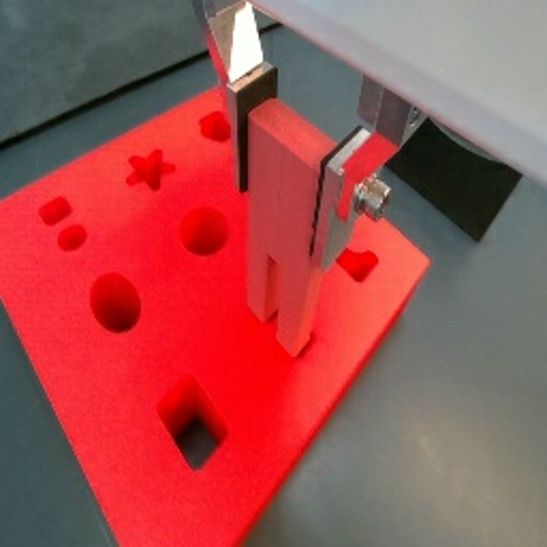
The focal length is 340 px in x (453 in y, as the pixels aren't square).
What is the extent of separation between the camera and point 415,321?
277mm

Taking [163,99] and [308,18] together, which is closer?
[308,18]

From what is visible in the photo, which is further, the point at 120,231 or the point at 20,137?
the point at 20,137

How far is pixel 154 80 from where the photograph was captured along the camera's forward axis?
0.406m

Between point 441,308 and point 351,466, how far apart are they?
138 mm

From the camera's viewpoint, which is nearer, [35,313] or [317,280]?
[317,280]

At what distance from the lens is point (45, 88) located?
34.0 cm

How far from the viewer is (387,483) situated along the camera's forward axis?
0.707ft

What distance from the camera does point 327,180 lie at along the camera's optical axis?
108 millimetres

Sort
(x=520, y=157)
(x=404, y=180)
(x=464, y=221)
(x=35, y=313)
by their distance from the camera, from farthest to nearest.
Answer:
(x=404, y=180)
(x=464, y=221)
(x=35, y=313)
(x=520, y=157)

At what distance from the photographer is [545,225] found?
0.352 m

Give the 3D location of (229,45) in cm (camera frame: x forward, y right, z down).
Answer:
(11.8, -1.3, -6.1)

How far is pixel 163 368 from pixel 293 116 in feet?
0.399

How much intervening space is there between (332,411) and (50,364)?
16.8 cm

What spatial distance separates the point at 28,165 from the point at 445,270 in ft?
1.317

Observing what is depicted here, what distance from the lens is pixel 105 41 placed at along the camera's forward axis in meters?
0.369

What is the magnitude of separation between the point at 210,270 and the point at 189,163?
8.3 centimetres

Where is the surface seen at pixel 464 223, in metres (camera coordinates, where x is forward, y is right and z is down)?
(0.330, 0.196, -0.039)

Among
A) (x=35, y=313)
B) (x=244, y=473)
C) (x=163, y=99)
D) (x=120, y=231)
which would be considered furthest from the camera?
(x=163, y=99)

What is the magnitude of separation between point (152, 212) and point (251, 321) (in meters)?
0.096

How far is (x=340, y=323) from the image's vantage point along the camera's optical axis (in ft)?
0.688

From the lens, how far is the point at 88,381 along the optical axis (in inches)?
6.97

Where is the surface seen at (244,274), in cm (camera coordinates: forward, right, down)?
(22.0, -1.5, -0.1)
